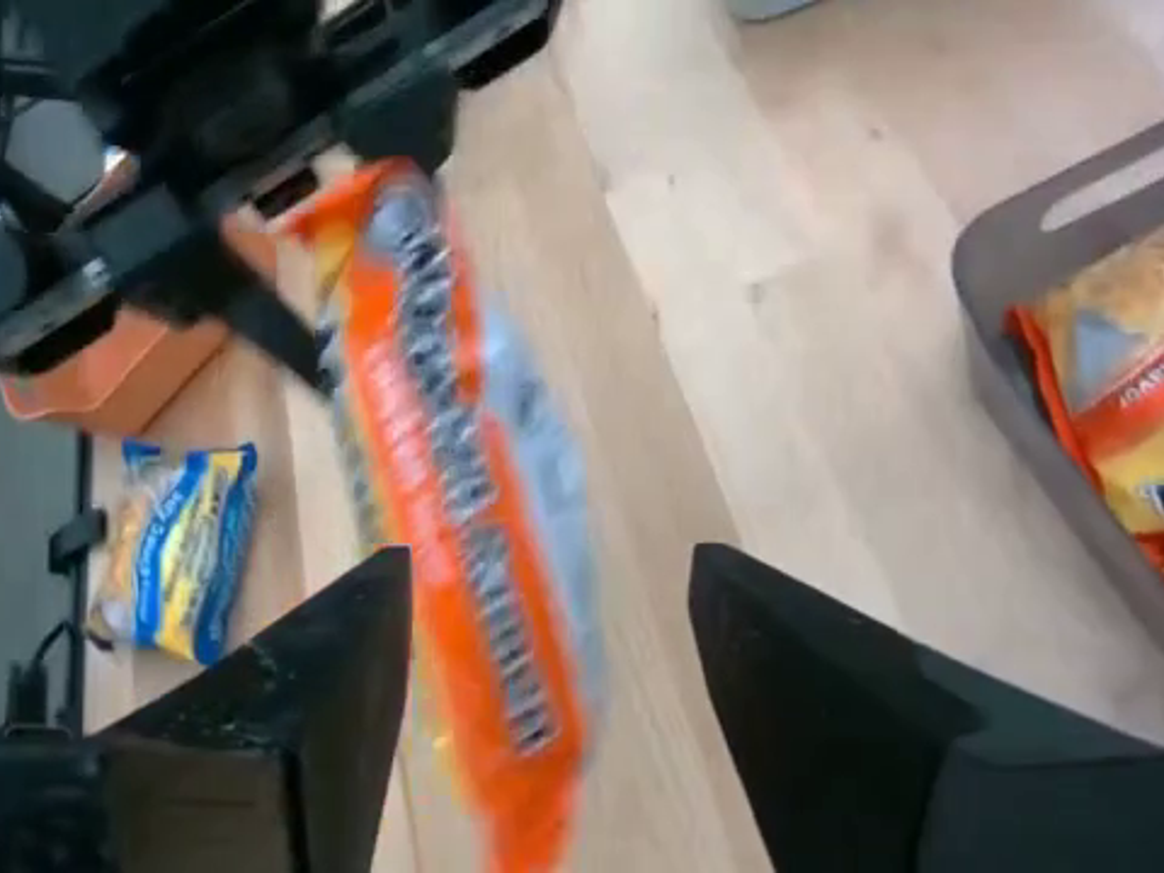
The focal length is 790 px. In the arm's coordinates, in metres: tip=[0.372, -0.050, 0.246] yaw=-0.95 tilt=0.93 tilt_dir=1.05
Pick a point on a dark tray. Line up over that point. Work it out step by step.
Dark tray: at (1017, 258)
Spot straight below the gripper: (807, 736)
Error right in the image ≈ 0.108 m
Error up in the image ≈ 0.158 m
Image right, in the arm's axes = (cos(yaw), sin(yaw)) = (cos(-0.95), sin(-0.95)) = (0.582, -0.813)
Image up, in the arm's axes = (-sin(yaw), cos(yaw)) = (0.813, 0.582)
Move = error right × image right + error up × image up = 0.108 × (0.582, -0.813) + 0.158 × (0.813, 0.582) = (0.191, 0.004) m
Target = tip + move = (0.372, -0.050) + (0.191, 0.004) = (0.563, -0.046) m
Distance to move = √(0.191² + 0.004²) = 0.191 m
Lined up to begin with (within 0.02 m)? 0.191 ≥ 0.02, so no
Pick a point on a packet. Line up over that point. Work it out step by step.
Packet: at (166, 592)
Spot straight below the gripper: (807, 736)
Error right in the image ≈ -0.335 m
Error up in the image ≈ 0.090 m
Image right, in the arm's axes = (cos(yaw), sin(yaw)) = (cos(-0.95), sin(-0.95)) = (0.582, -0.813)
Image up, in the arm's axes = (-sin(yaw), cos(yaw)) = (0.813, 0.582)
Move = error right × image right + error up × image up = -0.335 × (0.582, -0.813) + 0.090 × (0.813, 0.582) = (-0.122, 0.325) m
Target = tip + move = (0.372, -0.050) + (-0.122, 0.325) = (0.250, 0.275) m
Distance to move = √((-0.122)² + 0.325²) = 0.347 m
Lined up to begin with (within 0.02 m)? 0.347 ≥ 0.02, so no
